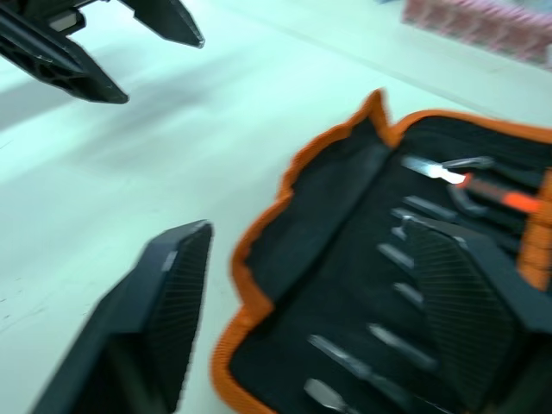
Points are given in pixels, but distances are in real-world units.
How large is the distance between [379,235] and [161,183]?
0.443ft

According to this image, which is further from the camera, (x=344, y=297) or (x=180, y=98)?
(x=180, y=98)

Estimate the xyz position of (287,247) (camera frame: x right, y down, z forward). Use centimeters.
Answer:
(0.5, 2.0, 16.3)

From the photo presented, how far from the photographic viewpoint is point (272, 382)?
129 millimetres

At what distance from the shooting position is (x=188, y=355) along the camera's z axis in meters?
0.077

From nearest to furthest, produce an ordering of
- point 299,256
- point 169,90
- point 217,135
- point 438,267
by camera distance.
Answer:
1. point 438,267
2. point 299,256
3. point 217,135
4. point 169,90

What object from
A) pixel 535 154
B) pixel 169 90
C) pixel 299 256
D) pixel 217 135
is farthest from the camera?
pixel 169 90

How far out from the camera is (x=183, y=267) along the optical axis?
0.074 meters

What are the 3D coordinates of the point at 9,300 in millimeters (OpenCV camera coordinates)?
(-130, 46, 163)

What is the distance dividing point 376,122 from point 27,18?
0.649 feet

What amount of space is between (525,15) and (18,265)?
42.0 centimetres

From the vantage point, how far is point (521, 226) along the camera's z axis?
16.6 centimetres

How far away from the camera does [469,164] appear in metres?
0.199

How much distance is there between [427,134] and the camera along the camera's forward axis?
220 mm

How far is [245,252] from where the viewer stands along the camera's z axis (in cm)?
14.6

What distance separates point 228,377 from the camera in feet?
0.426

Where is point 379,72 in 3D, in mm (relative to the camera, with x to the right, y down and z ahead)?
(94, -122, 305)

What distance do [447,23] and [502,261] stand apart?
35.5cm

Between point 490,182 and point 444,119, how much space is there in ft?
0.198

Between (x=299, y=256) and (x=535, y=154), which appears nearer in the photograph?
(x=299, y=256)

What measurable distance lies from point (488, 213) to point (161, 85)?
0.893ft

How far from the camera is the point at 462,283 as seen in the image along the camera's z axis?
0.237 feet
